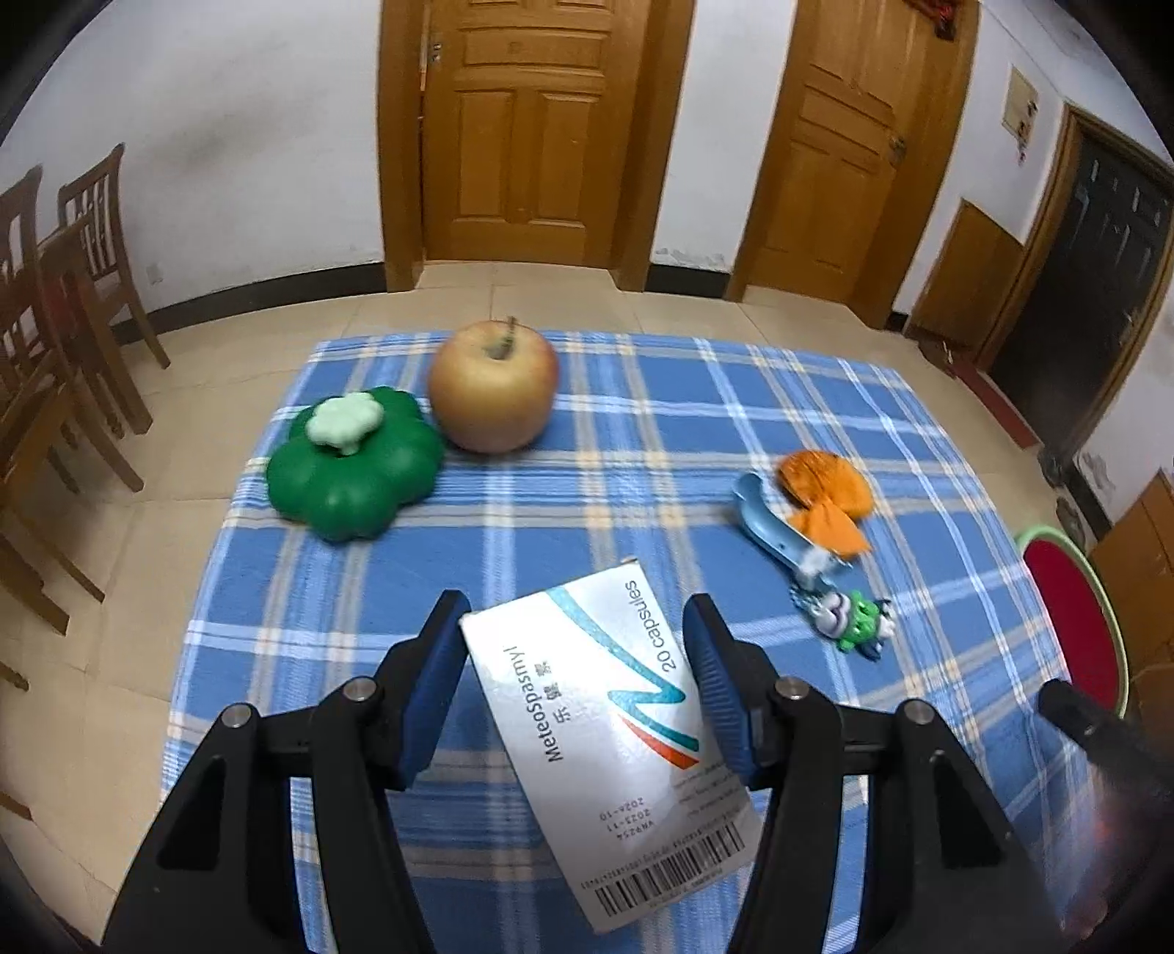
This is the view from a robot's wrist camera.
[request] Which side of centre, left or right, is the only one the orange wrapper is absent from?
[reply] left
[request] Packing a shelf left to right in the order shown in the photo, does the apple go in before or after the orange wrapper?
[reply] before
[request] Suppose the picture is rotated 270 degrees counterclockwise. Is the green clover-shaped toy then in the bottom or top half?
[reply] top
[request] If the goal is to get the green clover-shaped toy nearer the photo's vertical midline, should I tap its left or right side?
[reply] left
